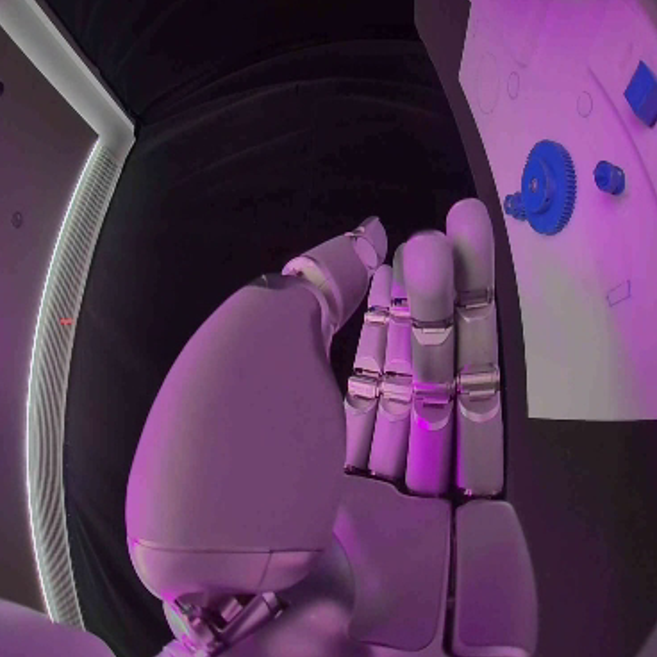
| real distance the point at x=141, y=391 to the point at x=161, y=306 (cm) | 25 |
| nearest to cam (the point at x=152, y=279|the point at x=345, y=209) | point at x=345, y=209 |
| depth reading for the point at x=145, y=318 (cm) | 73 |
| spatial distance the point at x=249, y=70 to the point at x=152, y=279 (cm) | 99 |
